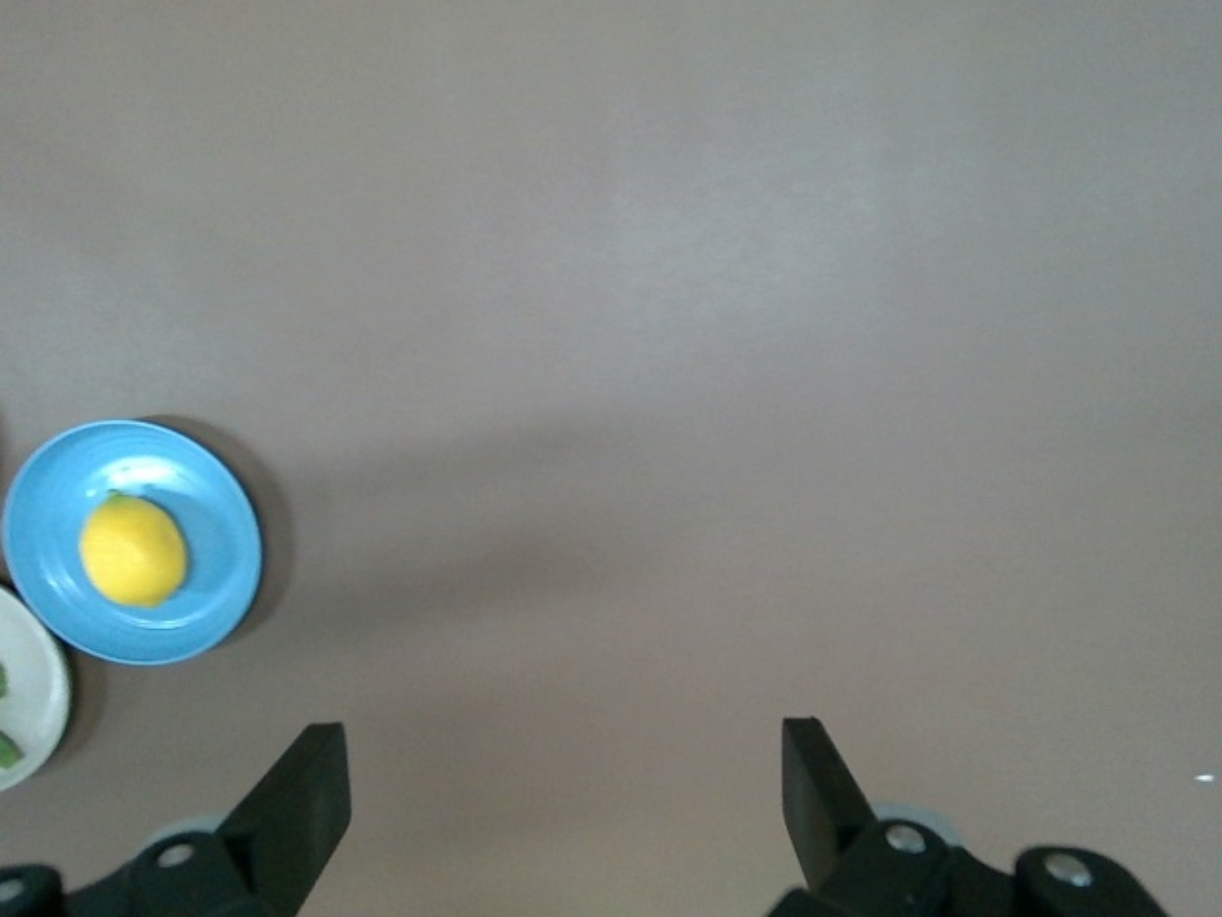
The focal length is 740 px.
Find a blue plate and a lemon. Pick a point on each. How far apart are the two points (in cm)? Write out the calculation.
Blue plate: pixel (210, 575), depth ≈ 58.8 cm
Lemon: pixel (136, 551), depth ≈ 53.5 cm
Gap in the image plane ≈ 3.7 cm
Depth gap = 58.8 − 53.5 = 5.3 cm
Total distance = √(gap in the image plane² + depth gap²) = √(3.7² + 5.3²) = 6.5 cm
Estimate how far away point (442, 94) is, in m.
0.540
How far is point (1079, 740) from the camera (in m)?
0.625
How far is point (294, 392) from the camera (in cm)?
57.7
